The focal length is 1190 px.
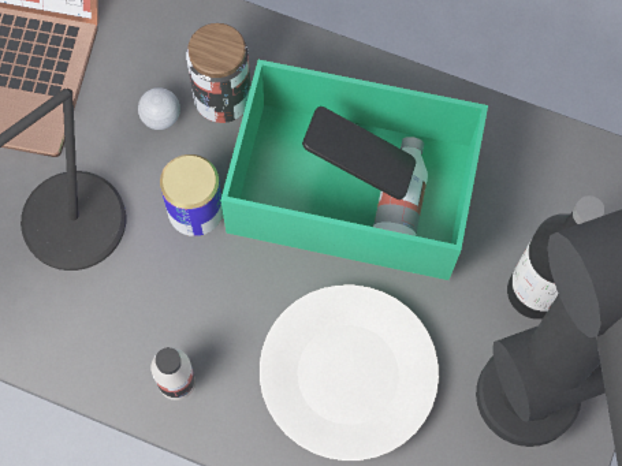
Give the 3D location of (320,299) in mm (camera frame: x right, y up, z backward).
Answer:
(12, -86, -1526)

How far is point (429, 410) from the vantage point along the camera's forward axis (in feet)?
4.838

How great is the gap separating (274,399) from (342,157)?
0.315 meters

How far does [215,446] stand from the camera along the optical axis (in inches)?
58.25

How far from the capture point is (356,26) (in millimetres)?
2614

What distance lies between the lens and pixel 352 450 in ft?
4.795

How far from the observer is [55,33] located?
1660 millimetres

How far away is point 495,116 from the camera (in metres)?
1.638

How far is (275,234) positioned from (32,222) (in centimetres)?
32.3

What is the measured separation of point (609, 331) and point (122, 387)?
2.322 feet

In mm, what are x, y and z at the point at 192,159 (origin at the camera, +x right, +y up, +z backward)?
(-150, 93, -1491)

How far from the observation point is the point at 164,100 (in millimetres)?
1579

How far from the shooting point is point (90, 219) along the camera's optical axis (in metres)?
1.560

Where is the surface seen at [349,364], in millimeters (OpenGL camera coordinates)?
(49, -167, -1513)

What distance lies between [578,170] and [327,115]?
36.1 cm

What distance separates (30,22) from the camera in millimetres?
1664
